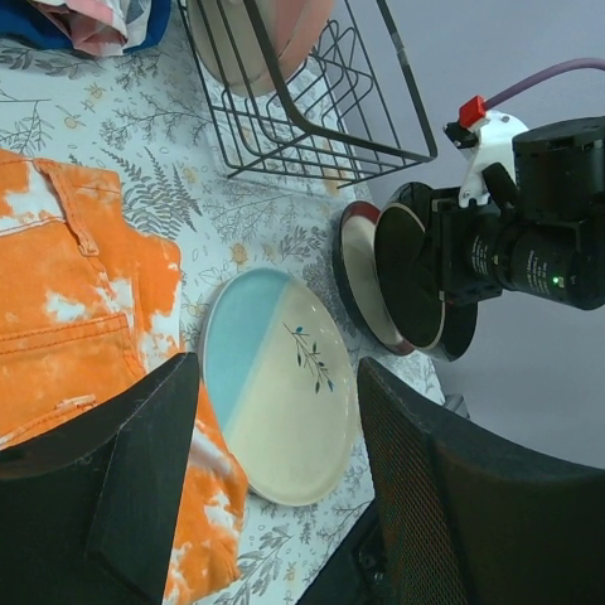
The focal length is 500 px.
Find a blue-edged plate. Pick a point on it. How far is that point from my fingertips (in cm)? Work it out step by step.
Where the fingertips would meet: at (274, 366), depth ≈ 14.9 cm
Blue-edged plate: at (276, 362), depth ≈ 43.8 cm
Ahead = object depth - fingertip depth = 43.8 - 14.9 = 28.9 cm
Right of the fingertips ≈ 0.0 cm
Down from the fingertips ≈ 3.1 cm
Total distance = √(ahead² + right² + down²) = √(28.9² + 0.0² + 3.1²) = 29.1 cm
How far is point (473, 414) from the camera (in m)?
0.768
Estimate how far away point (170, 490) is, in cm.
11.8
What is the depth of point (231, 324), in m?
0.408
